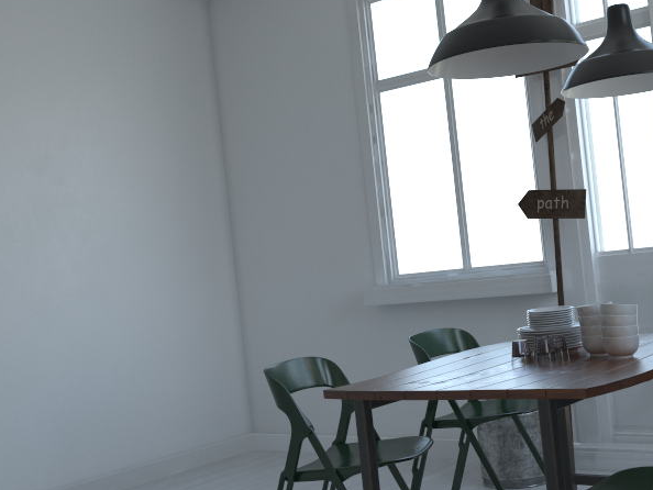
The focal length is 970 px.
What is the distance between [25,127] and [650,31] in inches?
159

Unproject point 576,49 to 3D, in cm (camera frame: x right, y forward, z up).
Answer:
(102, 394, 80)

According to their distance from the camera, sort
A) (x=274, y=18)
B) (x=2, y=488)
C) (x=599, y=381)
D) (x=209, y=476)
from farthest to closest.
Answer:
(x=274, y=18)
(x=209, y=476)
(x=2, y=488)
(x=599, y=381)

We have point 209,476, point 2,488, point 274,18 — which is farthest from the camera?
point 274,18

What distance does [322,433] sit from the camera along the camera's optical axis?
7.39m

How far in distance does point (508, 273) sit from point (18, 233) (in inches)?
126

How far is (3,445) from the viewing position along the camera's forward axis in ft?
20.6

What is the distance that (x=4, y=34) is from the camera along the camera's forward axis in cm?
657

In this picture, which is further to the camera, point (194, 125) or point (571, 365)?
point (194, 125)

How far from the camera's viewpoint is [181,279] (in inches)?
295

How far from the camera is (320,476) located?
3952 millimetres

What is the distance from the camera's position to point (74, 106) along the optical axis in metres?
6.92

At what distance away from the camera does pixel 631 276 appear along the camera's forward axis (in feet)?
18.9

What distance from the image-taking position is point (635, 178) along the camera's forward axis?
5.74 m

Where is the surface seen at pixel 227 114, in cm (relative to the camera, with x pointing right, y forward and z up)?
(-79, 789, 104)

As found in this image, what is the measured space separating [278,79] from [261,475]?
2.95m

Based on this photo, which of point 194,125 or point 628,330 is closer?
point 628,330

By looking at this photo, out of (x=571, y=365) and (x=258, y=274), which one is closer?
(x=571, y=365)

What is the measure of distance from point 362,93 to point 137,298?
219 centimetres

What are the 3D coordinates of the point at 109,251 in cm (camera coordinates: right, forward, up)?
(-153, 702, -4)

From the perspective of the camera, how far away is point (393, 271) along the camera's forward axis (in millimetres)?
6934

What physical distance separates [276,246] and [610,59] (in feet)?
11.9

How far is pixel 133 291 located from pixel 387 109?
88.6 inches
